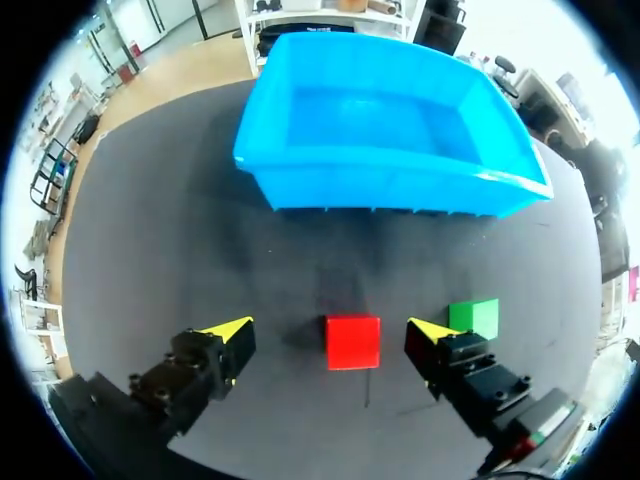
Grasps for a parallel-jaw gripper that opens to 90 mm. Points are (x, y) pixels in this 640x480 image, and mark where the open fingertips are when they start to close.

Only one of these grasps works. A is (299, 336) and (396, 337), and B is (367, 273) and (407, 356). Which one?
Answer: A

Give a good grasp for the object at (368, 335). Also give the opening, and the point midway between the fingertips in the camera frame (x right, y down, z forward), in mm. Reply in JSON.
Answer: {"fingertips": [[309, 337], [387, 334]], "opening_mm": 51, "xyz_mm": [13, 59, 125]}

